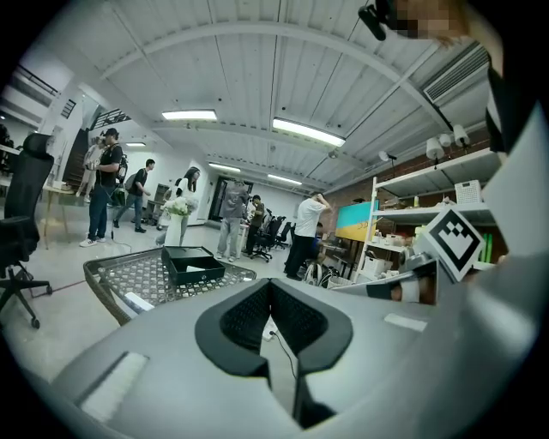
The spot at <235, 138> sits 3.1 m from the camera.
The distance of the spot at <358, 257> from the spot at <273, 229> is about 2.0 m.
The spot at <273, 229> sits 3.2 m from the camera.
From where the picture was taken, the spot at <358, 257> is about 2.3 m away.
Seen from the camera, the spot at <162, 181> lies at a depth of 3.5 m.
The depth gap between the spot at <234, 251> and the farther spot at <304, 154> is 0.6 m.
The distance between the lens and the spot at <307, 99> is 1.5 m.
